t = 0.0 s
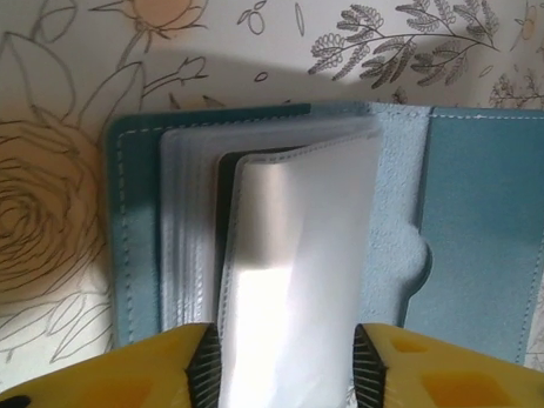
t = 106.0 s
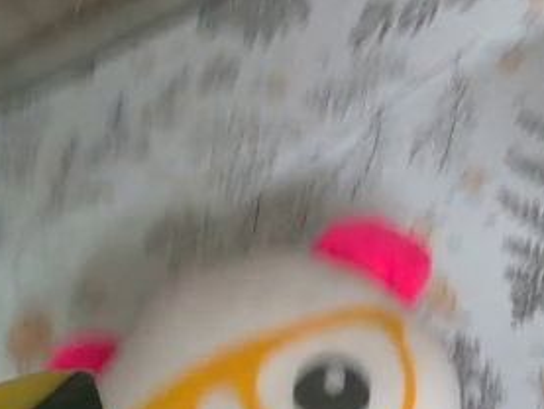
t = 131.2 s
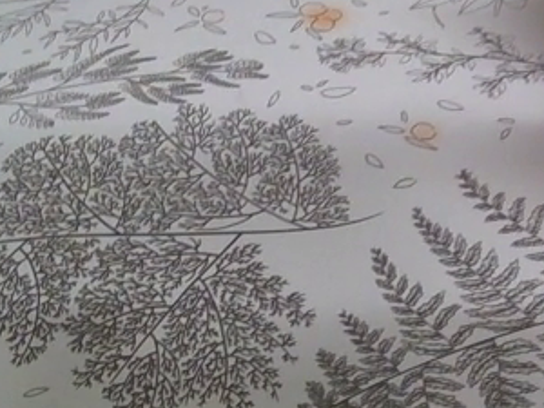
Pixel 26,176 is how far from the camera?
22.1cm

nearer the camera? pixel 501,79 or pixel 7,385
Pixel 7,385

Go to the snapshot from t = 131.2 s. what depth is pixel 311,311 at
18.3cm

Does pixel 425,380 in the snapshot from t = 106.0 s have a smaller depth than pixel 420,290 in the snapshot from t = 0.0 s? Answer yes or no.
No

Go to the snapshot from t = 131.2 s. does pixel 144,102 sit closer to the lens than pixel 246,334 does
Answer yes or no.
No

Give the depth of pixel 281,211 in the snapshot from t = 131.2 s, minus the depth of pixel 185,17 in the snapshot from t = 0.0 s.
10.3cm

